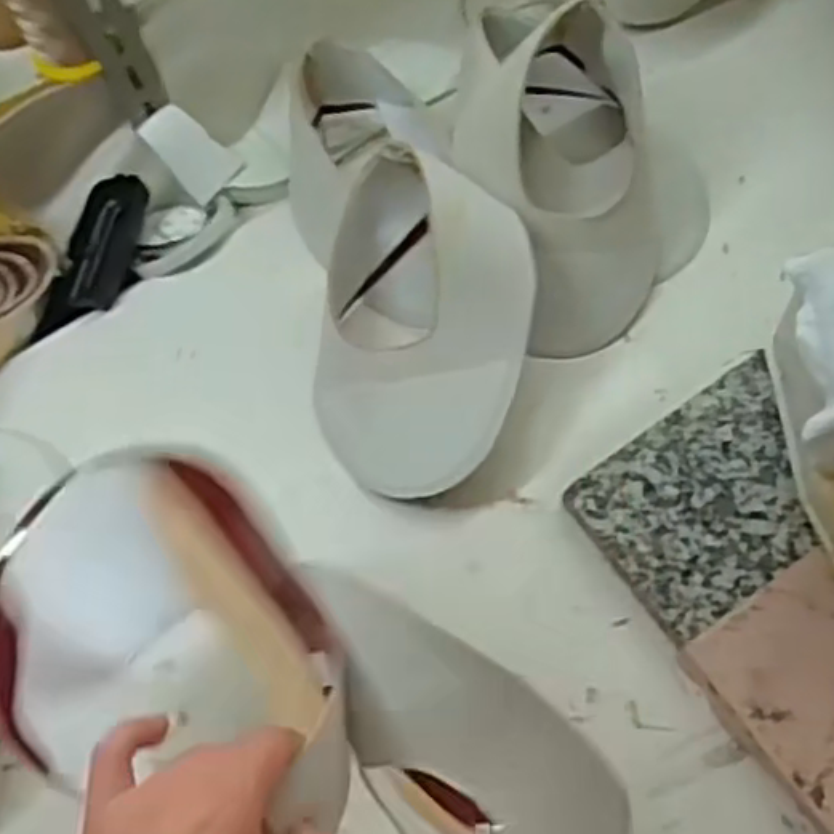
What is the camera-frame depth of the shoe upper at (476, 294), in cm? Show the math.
Edge pixels: (458, 171), (378, 495)
Physical size across the line of sight: about 22.4 cm
Size in the image = sqrt((458 - 378)^2 + (495 - 171)^2) = 334 px
Focal length: about 1020 px
Depth = focal length * physical size / size in the image = 1020 * 22.4 / 334 = 68.4 cm
